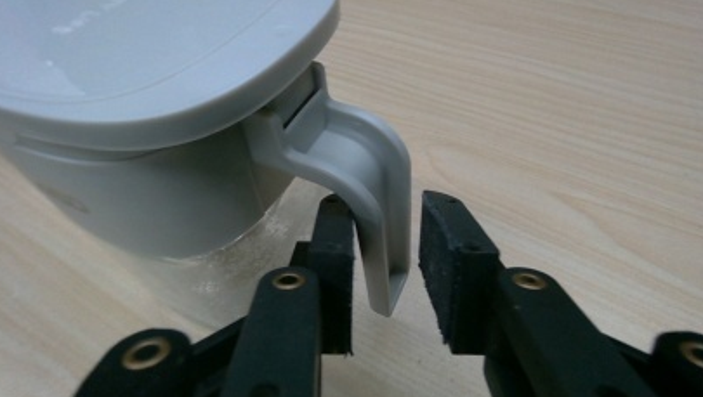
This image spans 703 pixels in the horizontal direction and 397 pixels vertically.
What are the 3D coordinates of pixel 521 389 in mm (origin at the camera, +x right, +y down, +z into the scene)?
(29, 32, 63)

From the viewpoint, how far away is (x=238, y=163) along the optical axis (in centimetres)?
8.1

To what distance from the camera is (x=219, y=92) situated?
0.200 ft

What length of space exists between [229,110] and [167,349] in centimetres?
3.9

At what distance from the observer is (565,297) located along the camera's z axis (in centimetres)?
6.5

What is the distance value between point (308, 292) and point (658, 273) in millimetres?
170

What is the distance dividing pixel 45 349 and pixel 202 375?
136 mm

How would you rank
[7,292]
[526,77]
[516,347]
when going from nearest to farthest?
[516,347] → [7,292] → [526,77]

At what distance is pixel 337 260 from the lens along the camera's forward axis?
2.93 inches

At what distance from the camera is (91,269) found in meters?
0.175

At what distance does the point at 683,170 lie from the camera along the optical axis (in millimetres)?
197

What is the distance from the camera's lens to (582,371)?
0.162 ft

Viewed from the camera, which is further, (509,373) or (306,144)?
(306,144)

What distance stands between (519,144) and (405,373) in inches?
5.62

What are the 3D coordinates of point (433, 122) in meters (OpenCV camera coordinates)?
(0.050, -0.046, 0.229)

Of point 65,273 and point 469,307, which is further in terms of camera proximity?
point 65,273

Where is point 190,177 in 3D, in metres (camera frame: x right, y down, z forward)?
(-0.032, -0.004, 0.075)

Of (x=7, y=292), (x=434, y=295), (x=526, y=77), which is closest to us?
(x=434, y=295)

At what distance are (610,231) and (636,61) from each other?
0.524 ft

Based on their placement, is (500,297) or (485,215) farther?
(485,215)

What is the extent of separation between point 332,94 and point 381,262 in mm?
175

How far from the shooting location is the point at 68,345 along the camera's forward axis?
153 mm

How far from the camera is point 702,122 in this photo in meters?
0.219
